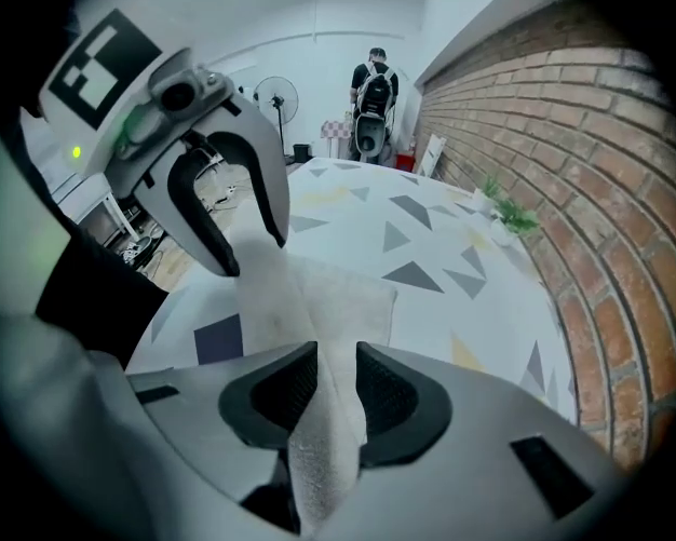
Operator: Can you measure the surface at (x=224, y=186) to the surface at (x=326, y=267)? Use a full sentence.
Robot: Measured in 3D, the distance from the surface at (x=224, y=186) to the surface at (x=326, y=267) is 2.509m.
Operator: Let me know the depth of the surface at (x=458, y=222). Use a full sentence.
Robot: From where the picture was taken, the surface at (x=458, y=222) is about 0.287m away.
Operator: What's the z-distance of the towel from the camera? Use a full sentence. Answer "N/A" if you can't see it.
Robot: The depth of the towel is 0.167m.
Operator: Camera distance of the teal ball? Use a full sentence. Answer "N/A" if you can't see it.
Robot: N/A
